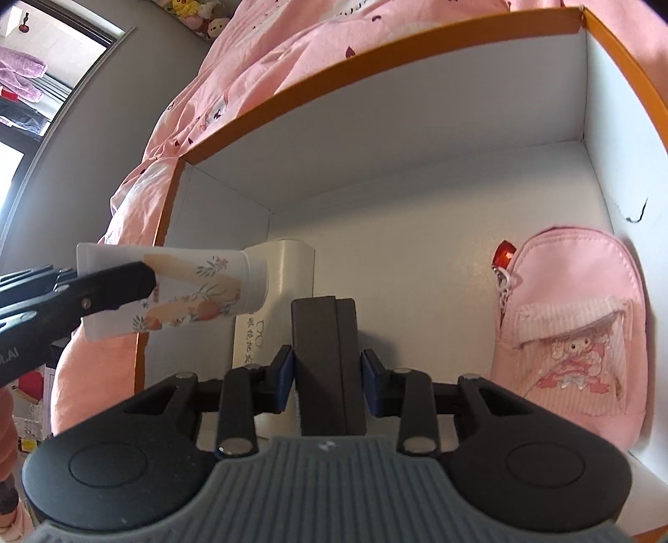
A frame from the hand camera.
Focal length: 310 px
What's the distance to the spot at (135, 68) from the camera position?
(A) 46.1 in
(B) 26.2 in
A
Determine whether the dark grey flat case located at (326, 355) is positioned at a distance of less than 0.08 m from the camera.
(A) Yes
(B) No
B
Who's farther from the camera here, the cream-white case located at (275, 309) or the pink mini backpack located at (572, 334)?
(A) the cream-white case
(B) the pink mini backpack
A
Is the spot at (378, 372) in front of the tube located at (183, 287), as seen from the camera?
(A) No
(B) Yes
B
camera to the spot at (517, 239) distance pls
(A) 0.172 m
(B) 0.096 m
A
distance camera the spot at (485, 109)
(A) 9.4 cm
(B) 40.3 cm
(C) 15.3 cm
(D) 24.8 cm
C
